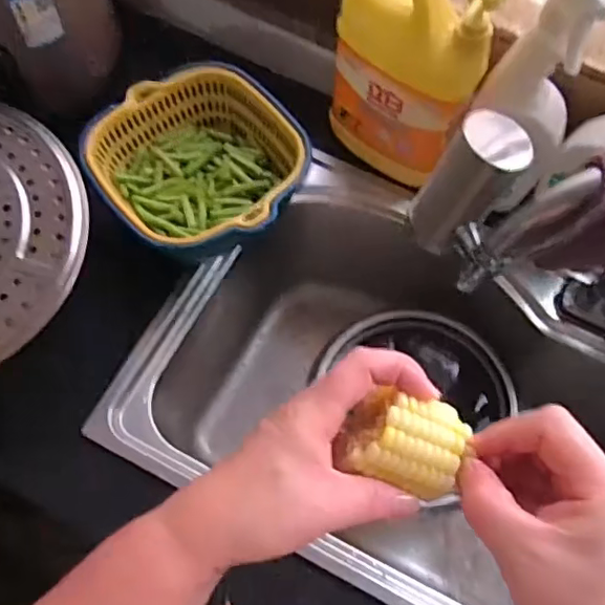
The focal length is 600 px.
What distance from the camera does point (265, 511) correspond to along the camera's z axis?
0.851 ft

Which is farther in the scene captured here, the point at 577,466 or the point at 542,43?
the point at 542,43

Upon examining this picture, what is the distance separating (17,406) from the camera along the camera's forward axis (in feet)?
2.44

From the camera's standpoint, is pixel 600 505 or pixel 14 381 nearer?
pixel 600 505

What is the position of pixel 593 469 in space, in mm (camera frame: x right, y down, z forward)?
(127, 74, 254)

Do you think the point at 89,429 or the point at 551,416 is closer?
the point at 551,416

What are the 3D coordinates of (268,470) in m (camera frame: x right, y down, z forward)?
(-0.015, 0.077, 0.263)

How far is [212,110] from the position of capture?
2.300 ft

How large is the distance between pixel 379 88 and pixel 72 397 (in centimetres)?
54.3

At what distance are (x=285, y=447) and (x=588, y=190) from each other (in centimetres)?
29.3

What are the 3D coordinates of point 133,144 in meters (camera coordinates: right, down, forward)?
(-0.188, -0.171, 0.692)

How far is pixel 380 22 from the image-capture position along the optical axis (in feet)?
1.94

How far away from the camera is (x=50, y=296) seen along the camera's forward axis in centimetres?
54.6

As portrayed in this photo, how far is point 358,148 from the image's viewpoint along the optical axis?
2.371 ft

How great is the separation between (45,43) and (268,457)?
0.59 m

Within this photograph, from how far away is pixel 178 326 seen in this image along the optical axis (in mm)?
662

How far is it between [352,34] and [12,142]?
34.9 centimetres

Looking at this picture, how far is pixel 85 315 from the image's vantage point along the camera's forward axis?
819 mm

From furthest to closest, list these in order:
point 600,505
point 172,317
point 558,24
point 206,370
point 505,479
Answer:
point 206,370, point 172,317, point 558,24, point 505,479, point 600,505

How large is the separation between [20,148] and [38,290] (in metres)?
0.16

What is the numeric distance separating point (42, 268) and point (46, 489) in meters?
0.35

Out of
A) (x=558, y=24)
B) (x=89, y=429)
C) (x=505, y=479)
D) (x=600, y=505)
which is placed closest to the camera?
(x=600, y=505)

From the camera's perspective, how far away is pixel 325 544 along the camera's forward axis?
556mm
